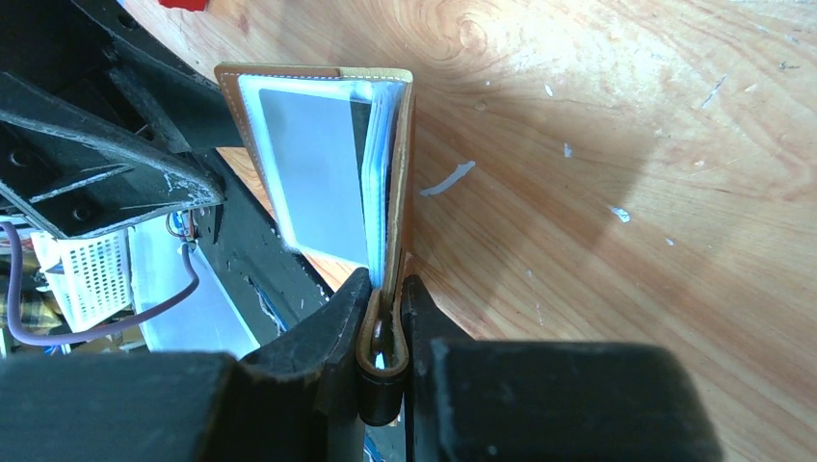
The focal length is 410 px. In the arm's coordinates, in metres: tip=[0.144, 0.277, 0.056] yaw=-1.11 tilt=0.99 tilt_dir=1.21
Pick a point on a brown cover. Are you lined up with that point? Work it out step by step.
Brown cover: at (313, 72)
Spot straight below the gripper: (463, 255)
Gap right in the image ≈ -0.018 m
Gap up in the image ≈ 0.072 m
Image right, in the arm's axes = (cos(yaw), sin(yaw)) = (cos(-1.11), sin(-1.11)) = (0.445, -0.896)
Image up, in the arm's axes = (-sin(yaw), cos(yaw)) = (0.896, 0.445)
Move = gap right × image right + gap up × image up = -0.018 × (0.445, -0.896) + 0.072 × (0.896, 0.445) = (0.057, 0.048) m
New position = tip + move = (0.144, 0.277) + (0.057, 0.048) = (0.201, 0.325) m
Distance to move = √(0.057² + 0.048²) = 0.075 m
Lined up (within 0.02 m)? 0.075 ≥ 0.02, so no
